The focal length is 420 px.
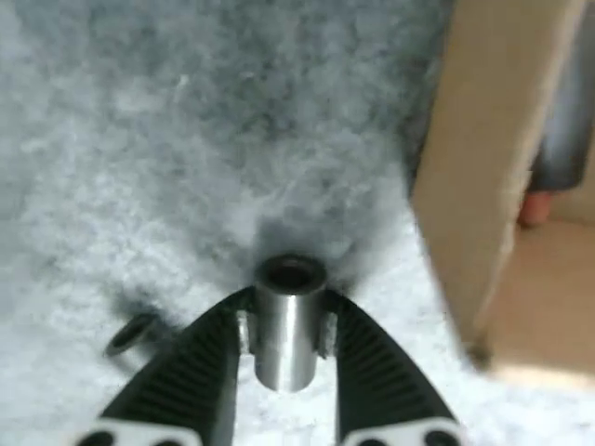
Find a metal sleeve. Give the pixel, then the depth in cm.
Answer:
[289,348], 10.3 cm

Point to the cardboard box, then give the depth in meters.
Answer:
[474,186], 0.064 meters

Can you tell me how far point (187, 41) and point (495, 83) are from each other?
2.34 inches

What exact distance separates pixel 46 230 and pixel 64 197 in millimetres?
13

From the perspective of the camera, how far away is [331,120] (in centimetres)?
9.1

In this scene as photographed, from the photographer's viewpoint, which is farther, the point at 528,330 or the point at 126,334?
the point at 126,334

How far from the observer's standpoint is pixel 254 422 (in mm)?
143

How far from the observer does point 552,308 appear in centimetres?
6.7

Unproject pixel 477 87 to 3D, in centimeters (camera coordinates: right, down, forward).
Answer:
(2.7, -2.1, 6.6)

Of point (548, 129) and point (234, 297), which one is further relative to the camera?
point (234, 297)

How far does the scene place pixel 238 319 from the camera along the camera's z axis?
4.12 inches

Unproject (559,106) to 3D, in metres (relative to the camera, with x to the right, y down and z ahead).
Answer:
(0.043, -0.020, 0.072)

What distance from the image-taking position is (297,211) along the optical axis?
4.01 inches

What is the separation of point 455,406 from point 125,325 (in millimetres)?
102

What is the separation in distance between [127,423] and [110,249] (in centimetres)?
5.2

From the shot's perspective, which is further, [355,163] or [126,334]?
[126,334]

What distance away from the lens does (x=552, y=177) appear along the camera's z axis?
0.260ft

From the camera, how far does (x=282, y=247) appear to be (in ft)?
0.352

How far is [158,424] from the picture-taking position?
0.251 ft
